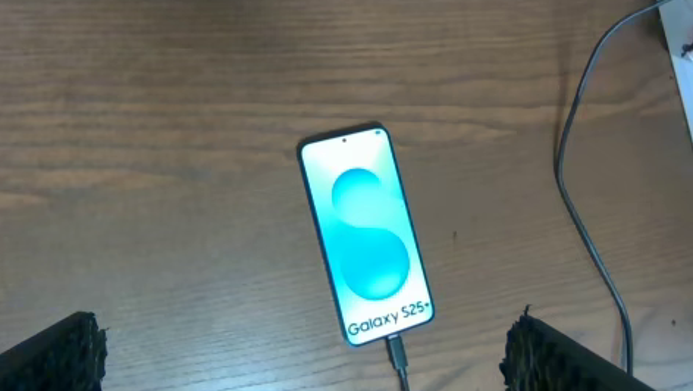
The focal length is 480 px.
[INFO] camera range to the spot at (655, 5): 47cm
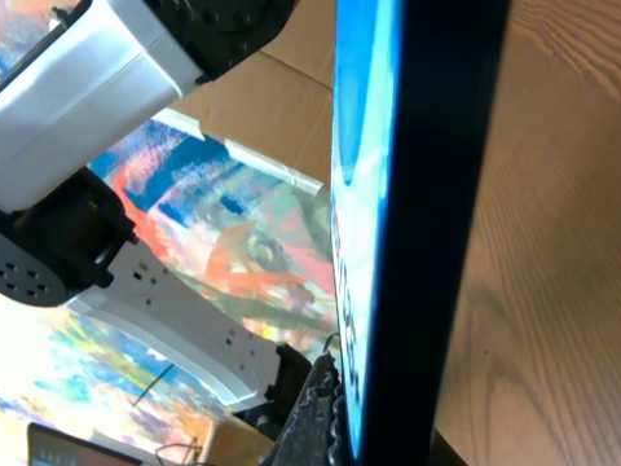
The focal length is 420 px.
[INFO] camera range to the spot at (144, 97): 23cm
